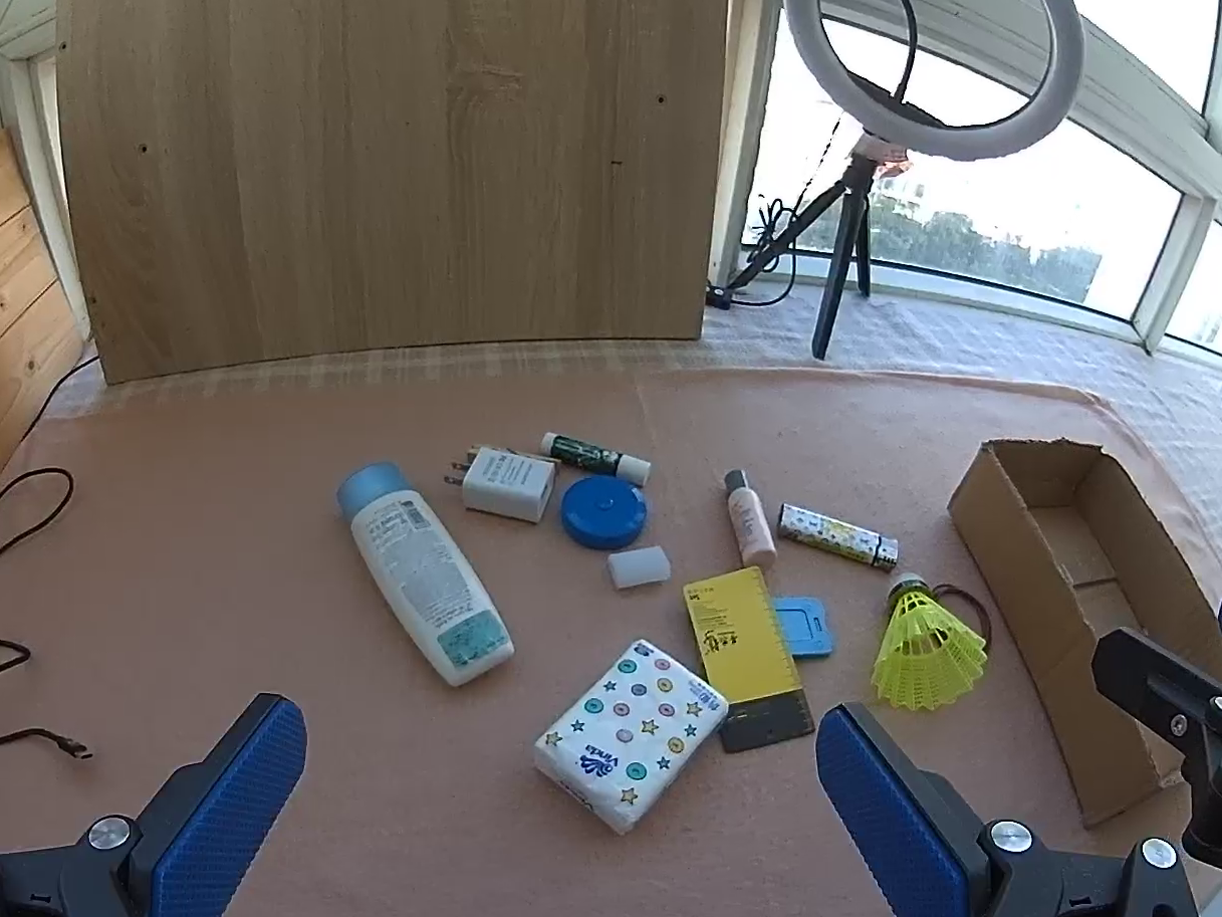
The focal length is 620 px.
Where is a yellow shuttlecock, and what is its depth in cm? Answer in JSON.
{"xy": [930, 660], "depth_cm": 27.0}
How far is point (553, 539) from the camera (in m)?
0.357
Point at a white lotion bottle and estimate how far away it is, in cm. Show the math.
Pixel: (417, 564)
Edges: (383, 595), (458, 549)
Size in the image = sqrt((458 - 383)^2 + (595 - 549)^2) = 88 px
Real size ≈ 4.5 cm
Distance = focal length * real size / size in the image = 620 * 4.5 / 88 = 31.7 cm
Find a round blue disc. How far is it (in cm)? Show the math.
Pixel: (600, 510)
Edges: (561, 512), (647, 512)
Size in the image = 647 - 561 = 86 px
Real size ≈ 5.0 cm
Distance = focal length * real size / size in the image = 620 * 5.0 / 86 = 36.0 cm
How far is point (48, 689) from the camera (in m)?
0.258
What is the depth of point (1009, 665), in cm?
30.2
